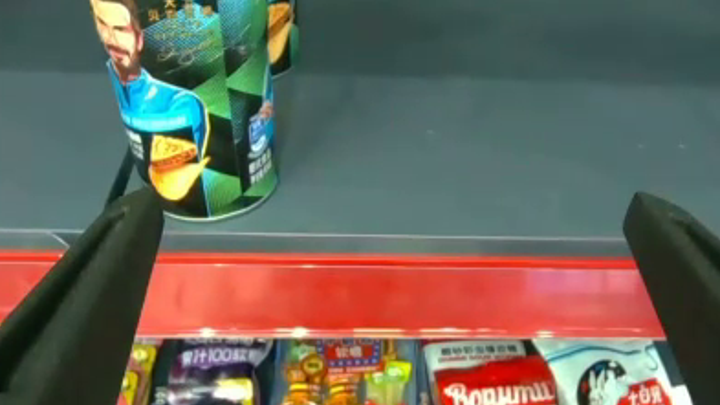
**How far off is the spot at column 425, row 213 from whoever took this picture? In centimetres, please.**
approx. 28.8 cm

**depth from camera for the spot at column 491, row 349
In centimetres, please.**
approx. 68.2 cm

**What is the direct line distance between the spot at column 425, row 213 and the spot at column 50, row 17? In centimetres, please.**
approx. 30.5 cm

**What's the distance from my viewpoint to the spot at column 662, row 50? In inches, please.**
approx. 16.6 in

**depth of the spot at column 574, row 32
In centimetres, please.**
approx. 43.6 cm

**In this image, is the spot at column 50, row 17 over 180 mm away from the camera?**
yes

